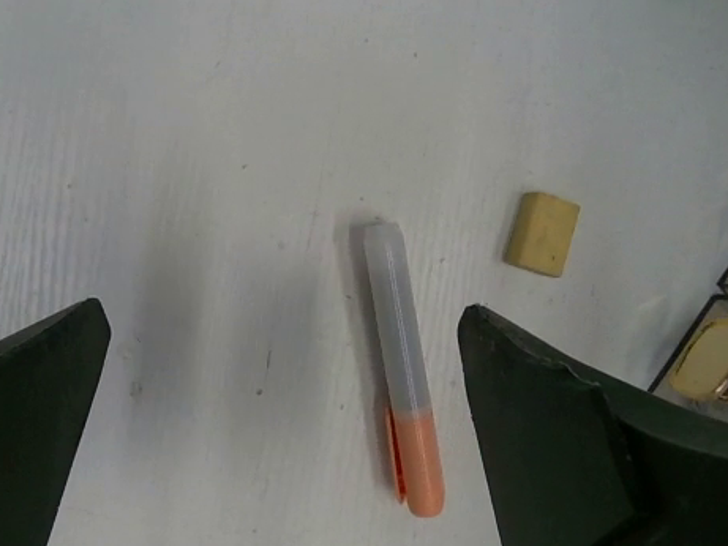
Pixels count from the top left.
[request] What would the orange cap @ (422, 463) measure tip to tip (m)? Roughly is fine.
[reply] 0.04 metres or so.
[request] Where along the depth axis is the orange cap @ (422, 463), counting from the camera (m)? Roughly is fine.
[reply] It's about 0.24 metres away.
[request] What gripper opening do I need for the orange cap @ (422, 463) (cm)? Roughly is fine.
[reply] roughly 2 centimetres
